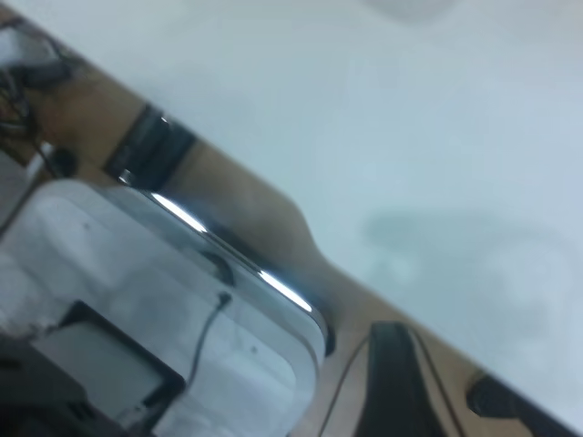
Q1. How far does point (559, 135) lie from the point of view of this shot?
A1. approx. 40.1cm

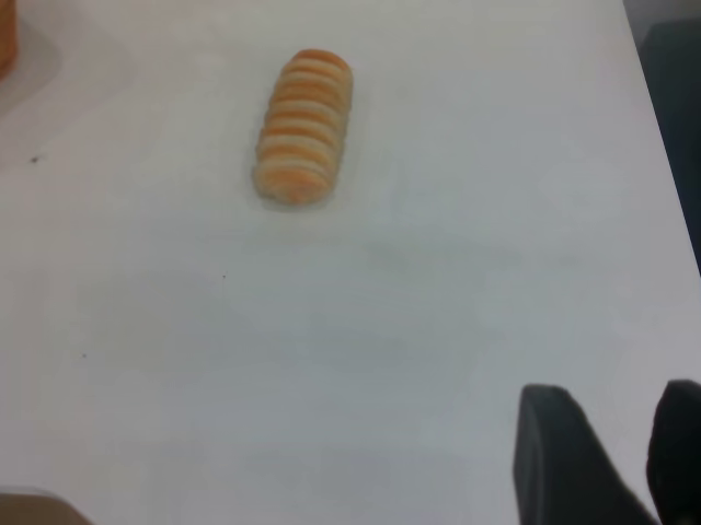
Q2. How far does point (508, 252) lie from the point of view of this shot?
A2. approx. 50.1cm

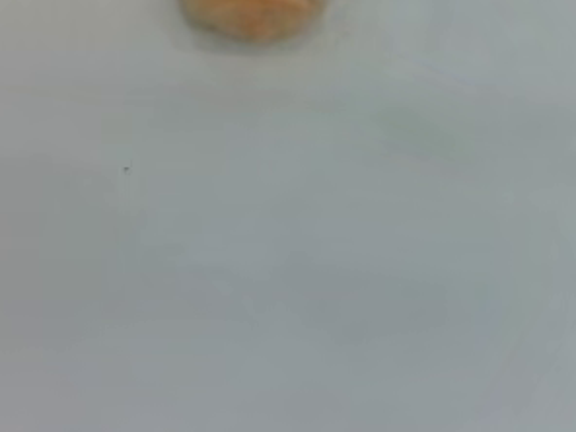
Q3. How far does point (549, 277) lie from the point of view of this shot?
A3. approx. 45.9cm

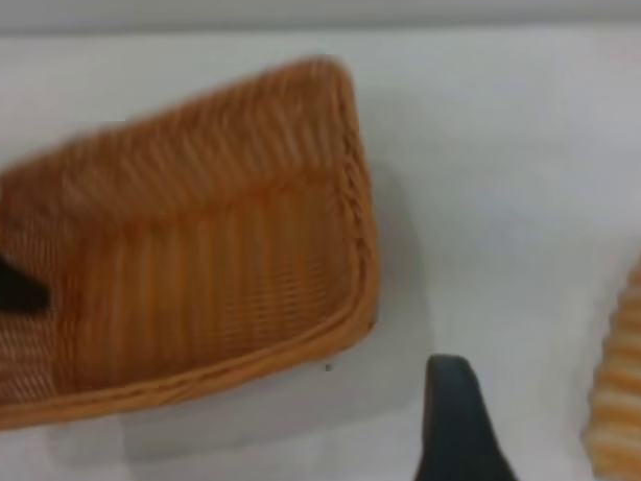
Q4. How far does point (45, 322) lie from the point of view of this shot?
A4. approx. 45.3cm

